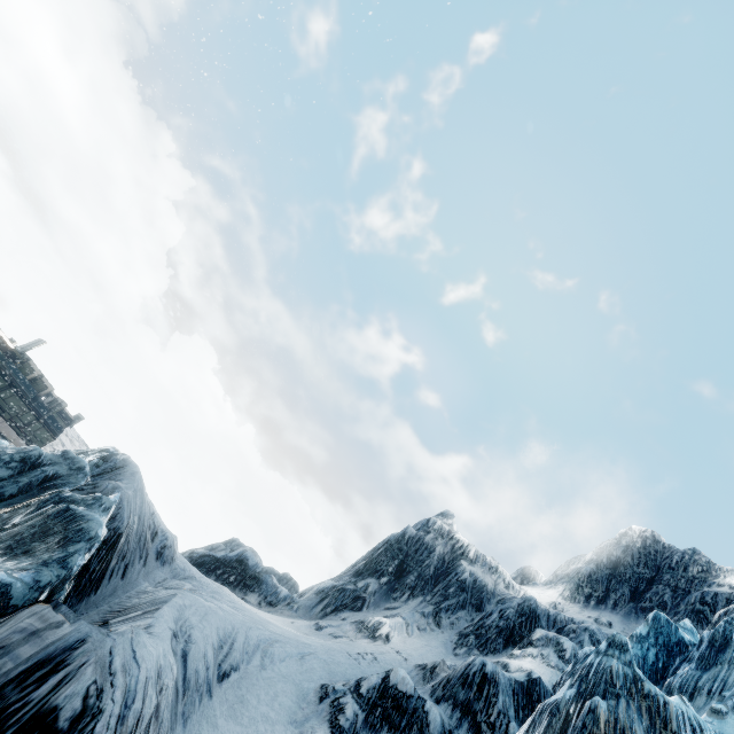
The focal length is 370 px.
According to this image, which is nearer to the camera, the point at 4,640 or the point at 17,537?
the point at 4,640

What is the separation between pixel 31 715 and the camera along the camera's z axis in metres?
3.84

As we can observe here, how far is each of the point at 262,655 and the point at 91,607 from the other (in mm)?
4747

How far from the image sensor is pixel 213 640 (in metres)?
8.36

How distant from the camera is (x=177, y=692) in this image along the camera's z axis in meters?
6.31

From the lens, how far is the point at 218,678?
804 centimetres

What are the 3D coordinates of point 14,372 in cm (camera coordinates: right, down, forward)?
(-2970, 43, 3091)

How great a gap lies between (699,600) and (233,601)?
2456cm

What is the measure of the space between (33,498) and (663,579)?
32.4 metres

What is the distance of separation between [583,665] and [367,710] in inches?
215

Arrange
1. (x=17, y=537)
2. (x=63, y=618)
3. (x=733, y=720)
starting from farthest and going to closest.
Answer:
(x=733, y=720) > (x=17, y=537) > (x=63, y=618)

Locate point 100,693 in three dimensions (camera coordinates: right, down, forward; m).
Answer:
(-3.09, 3.78, 4.25)

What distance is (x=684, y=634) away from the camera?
39.7ft

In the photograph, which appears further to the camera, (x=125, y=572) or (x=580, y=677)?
(x=125, y=572)

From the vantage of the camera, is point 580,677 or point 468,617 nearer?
point 580,677

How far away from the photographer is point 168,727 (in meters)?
5.75

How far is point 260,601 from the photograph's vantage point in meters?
18.2

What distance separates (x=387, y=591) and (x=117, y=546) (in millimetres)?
16172

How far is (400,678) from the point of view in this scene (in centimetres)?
1035

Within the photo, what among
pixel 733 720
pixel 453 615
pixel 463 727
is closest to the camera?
pixel 733 720

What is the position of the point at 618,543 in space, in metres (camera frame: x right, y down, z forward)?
(18.97, 13.27, 27.66)

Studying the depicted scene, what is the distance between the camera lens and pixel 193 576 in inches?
485

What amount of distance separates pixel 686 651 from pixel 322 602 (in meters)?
14.8
